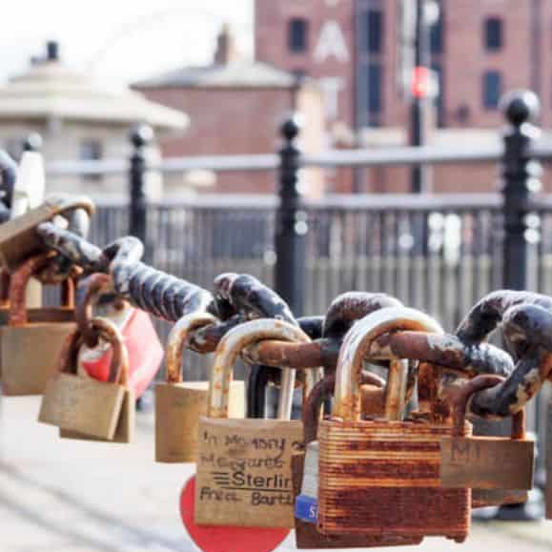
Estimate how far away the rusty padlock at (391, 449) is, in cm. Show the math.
Endpoints: (394, 306), (394, 535)
True span ~ 9.0 cm
Span in pixels = 535 - 306 = 229 px
Focal length ~ 2820 px
Depth = focal length * true span / span in pixels = 2820 * 9.0 / 229 = 110.8 cm
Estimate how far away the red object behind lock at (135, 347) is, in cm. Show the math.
Endpoints: (135, 307), (100, 381)
True span ~ 4.2 cm
Span in pixels = sqrt((135 - 100)**2 + (381 - 307)**2) = 82 px
Depth = focal length * true span / span in pixels = 2820 * 4.2 / 82 = 144.4 cm
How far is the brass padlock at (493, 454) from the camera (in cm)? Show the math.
Endpoints: (485, 374), (485, 506)
True span ~ 5.2 cm
Span in pixels = 506 - 374 = 132 px
Depth = focal length * true span / span in pixels = 2820 * 5.2 / 132 = 111.1 cm
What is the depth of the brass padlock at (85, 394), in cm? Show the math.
Endpoints: (93, 317), (93, 440)
True span ~ 6.1 cm
Span in pixels = 440 - 317 = 123 px
Depth = focal length * true span / span in pixels = 2820 * 6.1 / 123 = 139.9 cm
